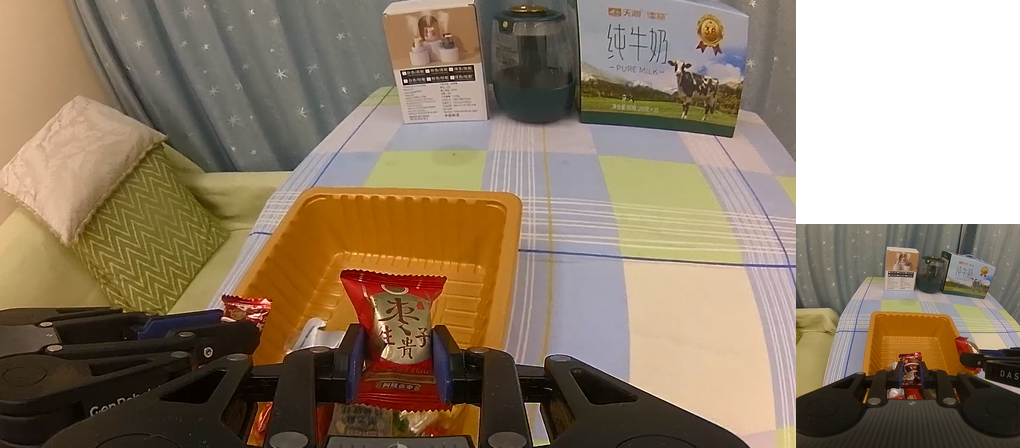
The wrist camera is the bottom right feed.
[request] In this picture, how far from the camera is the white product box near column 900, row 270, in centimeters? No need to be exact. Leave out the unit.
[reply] 49
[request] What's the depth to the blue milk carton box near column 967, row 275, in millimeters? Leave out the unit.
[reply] 520
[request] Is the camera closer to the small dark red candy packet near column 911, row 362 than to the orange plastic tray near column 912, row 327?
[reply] yep
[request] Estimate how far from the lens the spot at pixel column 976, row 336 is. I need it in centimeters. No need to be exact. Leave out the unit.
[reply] 39
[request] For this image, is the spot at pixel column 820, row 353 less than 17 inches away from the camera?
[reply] nope
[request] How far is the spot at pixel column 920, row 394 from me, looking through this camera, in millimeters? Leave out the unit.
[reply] 222
